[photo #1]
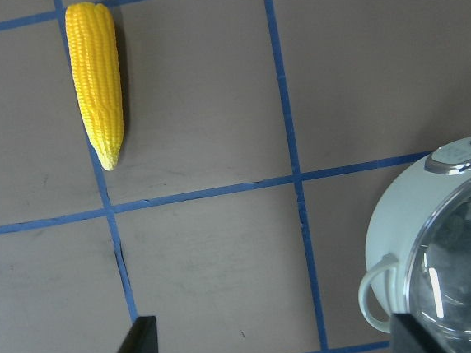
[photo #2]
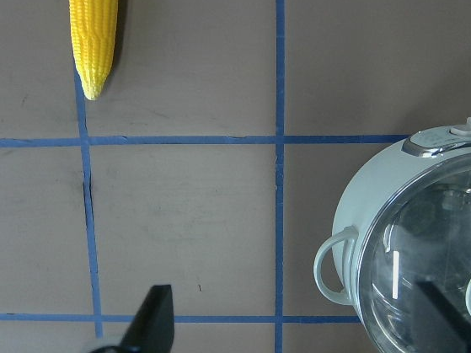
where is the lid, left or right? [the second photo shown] right
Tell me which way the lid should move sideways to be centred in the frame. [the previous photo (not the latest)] left
